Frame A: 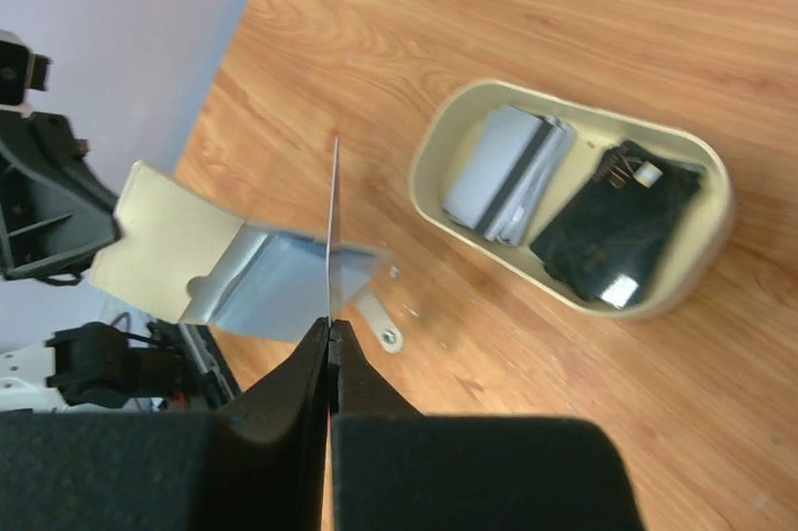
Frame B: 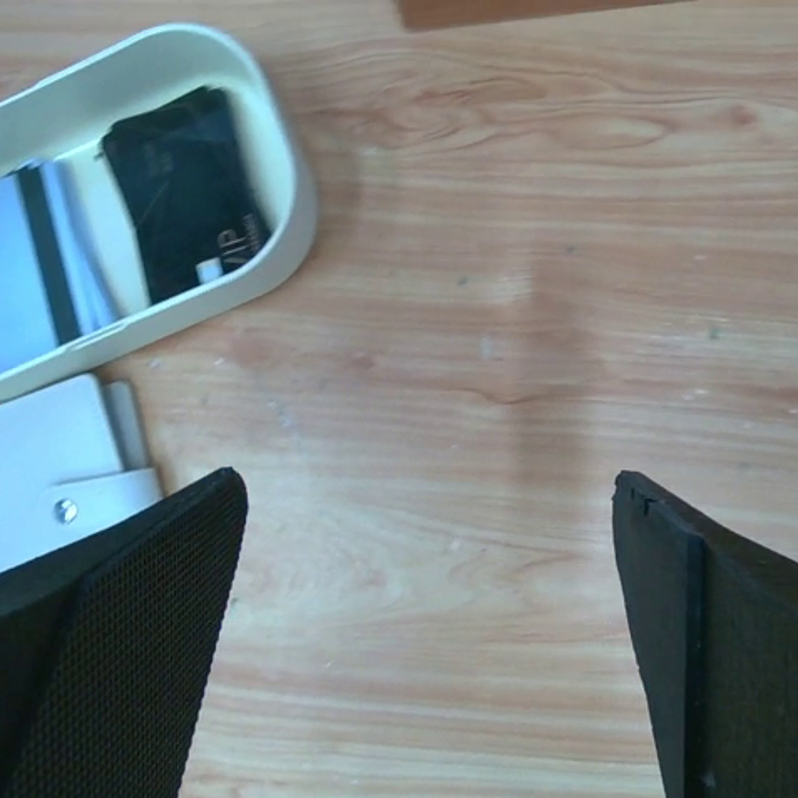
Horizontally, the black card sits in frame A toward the right.
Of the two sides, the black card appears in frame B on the left.
